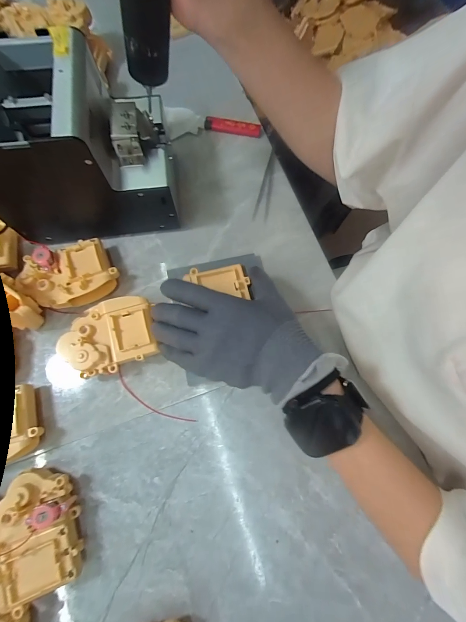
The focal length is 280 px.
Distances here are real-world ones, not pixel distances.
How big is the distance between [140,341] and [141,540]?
19.1 centimetres

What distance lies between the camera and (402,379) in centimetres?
25.2

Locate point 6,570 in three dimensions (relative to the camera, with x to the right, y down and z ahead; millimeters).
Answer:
(-192, 219, 239)

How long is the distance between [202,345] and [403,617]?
0.315 meters

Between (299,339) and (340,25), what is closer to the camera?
(299,339)

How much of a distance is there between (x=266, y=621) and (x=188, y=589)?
7.7 centimetres

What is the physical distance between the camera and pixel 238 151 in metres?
0.401

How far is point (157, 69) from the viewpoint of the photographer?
0.756ft

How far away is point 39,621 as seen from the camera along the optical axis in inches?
10.06

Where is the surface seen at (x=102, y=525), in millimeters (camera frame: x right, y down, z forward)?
(-128, 210, 277)

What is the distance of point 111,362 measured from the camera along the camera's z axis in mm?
290

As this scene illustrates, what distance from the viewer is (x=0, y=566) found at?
0.239 metres

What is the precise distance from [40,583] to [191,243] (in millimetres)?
355

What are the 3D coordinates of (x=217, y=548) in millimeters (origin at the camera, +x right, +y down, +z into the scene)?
(-14, 227, 271)

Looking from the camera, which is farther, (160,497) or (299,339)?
(160,497)

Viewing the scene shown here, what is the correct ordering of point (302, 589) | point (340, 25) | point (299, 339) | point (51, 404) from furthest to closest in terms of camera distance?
point (340, 25) > point (51, 404) > point (302, 589) > point (299, 339)

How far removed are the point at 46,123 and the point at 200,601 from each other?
0.472 m

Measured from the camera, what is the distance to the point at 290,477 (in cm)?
29.0

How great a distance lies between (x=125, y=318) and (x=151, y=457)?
0.483 feet

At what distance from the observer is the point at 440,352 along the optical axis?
212mm

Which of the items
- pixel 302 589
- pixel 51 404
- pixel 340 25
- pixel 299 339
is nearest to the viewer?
pixel 299 339

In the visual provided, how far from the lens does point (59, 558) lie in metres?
0.245

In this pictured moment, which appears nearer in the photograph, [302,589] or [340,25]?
[302,589]
